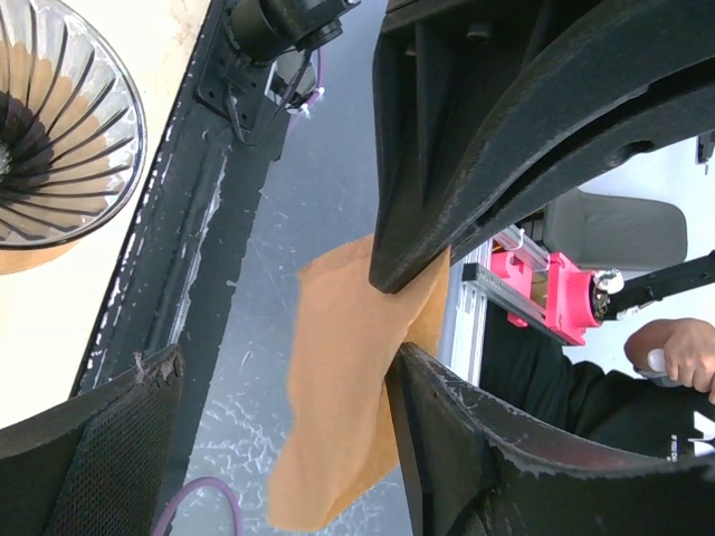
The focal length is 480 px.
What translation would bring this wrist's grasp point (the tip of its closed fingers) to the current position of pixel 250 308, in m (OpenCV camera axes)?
(-0.088, 0.015, 0.329)

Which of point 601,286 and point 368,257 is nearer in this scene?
point 368,257

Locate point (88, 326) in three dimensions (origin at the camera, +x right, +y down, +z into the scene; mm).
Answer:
(-215, 47, 366)

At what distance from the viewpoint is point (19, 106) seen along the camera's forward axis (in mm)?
221

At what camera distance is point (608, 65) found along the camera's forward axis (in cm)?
8.4

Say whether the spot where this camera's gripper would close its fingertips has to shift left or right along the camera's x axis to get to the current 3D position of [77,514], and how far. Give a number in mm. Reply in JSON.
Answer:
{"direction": "left", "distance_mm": 30}

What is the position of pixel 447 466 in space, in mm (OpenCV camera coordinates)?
(20, 44, 108)

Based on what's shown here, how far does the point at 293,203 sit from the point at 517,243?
497 millimetres

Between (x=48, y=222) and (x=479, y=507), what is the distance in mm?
191

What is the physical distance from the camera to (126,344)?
384mm

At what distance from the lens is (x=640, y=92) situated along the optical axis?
0.090 metres

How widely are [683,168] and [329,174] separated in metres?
2.333

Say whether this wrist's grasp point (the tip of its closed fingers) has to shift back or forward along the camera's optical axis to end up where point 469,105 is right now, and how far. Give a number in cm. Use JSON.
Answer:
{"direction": "back", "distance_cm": 2.3}

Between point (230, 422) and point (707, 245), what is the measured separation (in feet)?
7.691

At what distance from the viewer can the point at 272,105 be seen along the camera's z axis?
0.520 metres

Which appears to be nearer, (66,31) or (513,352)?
(66,31)

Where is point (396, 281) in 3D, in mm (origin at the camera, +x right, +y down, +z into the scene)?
(12, 4, 150)

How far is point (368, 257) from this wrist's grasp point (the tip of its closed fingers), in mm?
50

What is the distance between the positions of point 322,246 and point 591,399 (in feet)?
2.409

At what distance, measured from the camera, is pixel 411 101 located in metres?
0.146

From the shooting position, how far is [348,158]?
60.8 centimetres

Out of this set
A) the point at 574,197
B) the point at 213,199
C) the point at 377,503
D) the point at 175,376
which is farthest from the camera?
the point at 574,197

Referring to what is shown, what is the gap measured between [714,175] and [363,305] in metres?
2.630

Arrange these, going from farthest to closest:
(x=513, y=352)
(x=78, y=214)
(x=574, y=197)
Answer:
(x=574, y=197), (x=513, y=352), (x=78, y=214)

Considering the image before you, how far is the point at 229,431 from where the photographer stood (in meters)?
0.444

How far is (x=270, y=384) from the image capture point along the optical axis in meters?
0.486

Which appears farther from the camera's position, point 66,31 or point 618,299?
point 618,299
